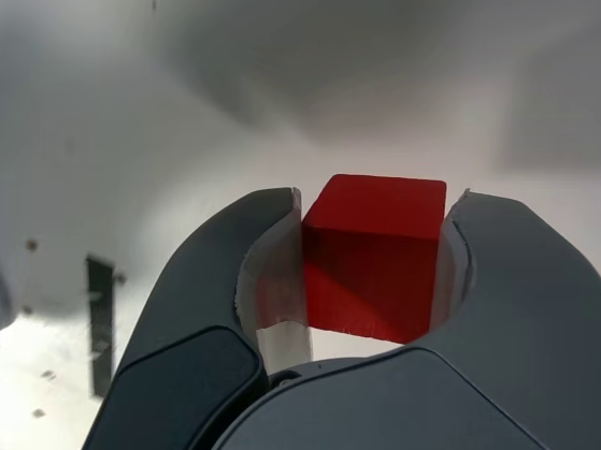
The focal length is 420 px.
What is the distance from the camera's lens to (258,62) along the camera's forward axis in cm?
18.4

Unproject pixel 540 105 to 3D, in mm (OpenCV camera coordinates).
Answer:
(94, -47, 164)

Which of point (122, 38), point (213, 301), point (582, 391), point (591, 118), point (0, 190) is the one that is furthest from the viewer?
point (0, 190)

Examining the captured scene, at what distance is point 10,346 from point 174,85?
278mm

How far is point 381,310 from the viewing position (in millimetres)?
117

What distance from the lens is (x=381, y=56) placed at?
0.170m

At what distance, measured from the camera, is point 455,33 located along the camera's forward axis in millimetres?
160

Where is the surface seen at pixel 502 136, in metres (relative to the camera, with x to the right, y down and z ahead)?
(0.084, -0.036, 0.173)

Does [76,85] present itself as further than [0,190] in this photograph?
No

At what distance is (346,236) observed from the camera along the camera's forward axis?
0.363 ft

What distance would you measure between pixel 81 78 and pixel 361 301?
182 mm

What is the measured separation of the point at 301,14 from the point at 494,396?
16.0 centimetres

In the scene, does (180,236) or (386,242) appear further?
(180,236)

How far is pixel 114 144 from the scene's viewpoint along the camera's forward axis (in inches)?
8.72

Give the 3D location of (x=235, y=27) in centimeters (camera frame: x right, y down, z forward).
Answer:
(-2.7, -8.4, 17.9)

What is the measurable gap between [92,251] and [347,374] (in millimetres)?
244

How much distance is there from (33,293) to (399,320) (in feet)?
0.931

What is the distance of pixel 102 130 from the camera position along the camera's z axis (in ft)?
0.719

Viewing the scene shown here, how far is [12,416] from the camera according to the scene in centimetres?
39.3

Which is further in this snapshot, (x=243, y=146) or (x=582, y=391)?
(x=243, y=146)

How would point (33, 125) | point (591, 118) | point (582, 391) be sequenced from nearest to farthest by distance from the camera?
point (582, 391)
point (591, 118)
point (33, 125)

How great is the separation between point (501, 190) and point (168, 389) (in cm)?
16.5

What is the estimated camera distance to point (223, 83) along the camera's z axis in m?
0.192
